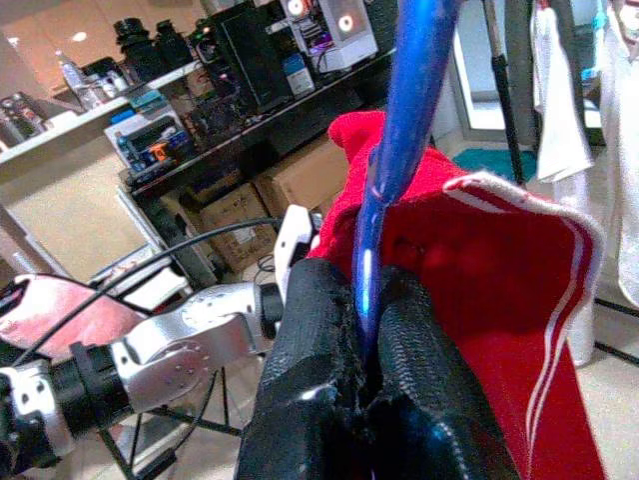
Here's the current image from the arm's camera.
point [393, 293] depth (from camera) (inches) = 3
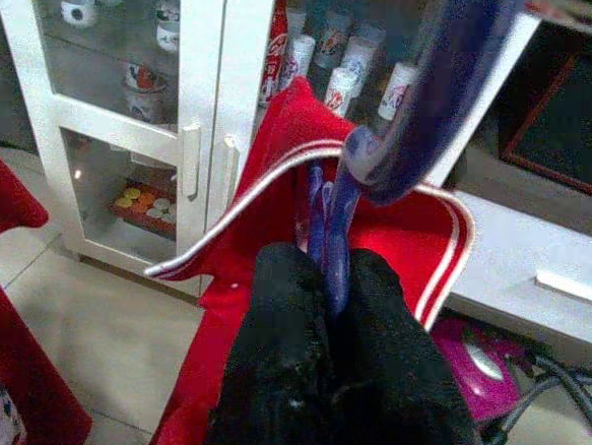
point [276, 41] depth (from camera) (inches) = 26
